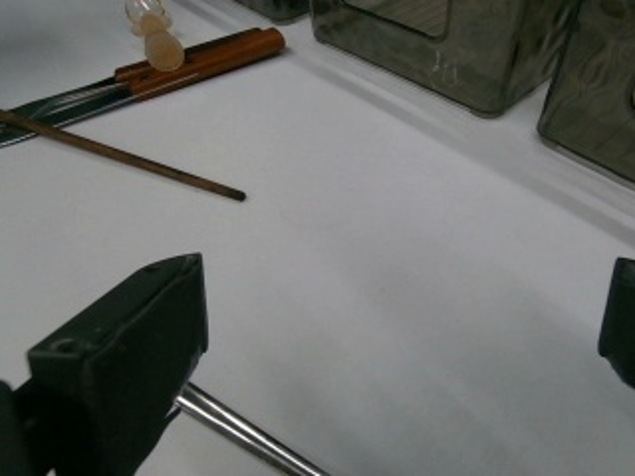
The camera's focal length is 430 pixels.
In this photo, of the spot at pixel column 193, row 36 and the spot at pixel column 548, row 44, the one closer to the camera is the spot at pixel column 548, row 44.
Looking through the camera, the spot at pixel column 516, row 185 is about 183 millimetres away.
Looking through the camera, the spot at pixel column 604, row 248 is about 156 millimetres away.
